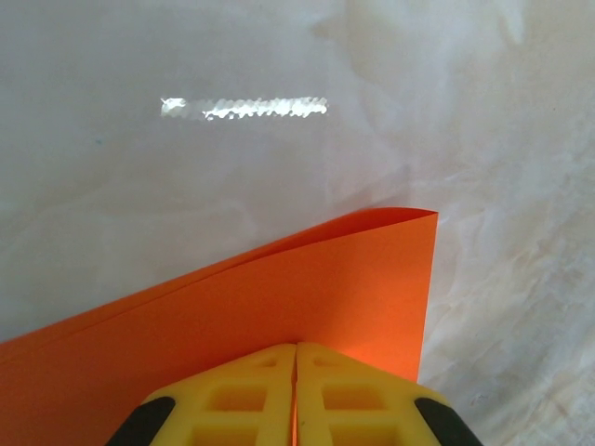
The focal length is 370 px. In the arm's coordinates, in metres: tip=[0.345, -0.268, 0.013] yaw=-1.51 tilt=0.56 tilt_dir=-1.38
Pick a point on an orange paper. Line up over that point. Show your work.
Orange paper: pixel (344, 283)
Spot straight below the gripper: (294, 359)
Offset right in the picture ≈ 0.011 m
Offset up in the picture ≈ 0.021 m
Picture right, in the arm's axes = (cos(yaw), sin(yaw)) = (cos(-1.51), sin(-1.51)) = (0.061, -0.998)
Picture up, in the arm's axes = (-sin(yaw), cos(yaw)) = (0.998, 0.061)
Move = offset right × picture right + offset up × picture up = 0.011 × (0.061, -0.998) + 0.021 × (0.998, 0.061) = (0.022, -0.010) m
New position = tip + move = (0.345, -0.268) + (0.022, -0.010) = (0.367, -0.278) m
Length of the move = √(0.022² + (-0.010)²) = 0.024 m
Lined up before the move (within 0.02 m)? 0.024 ≥ 0.02, so no
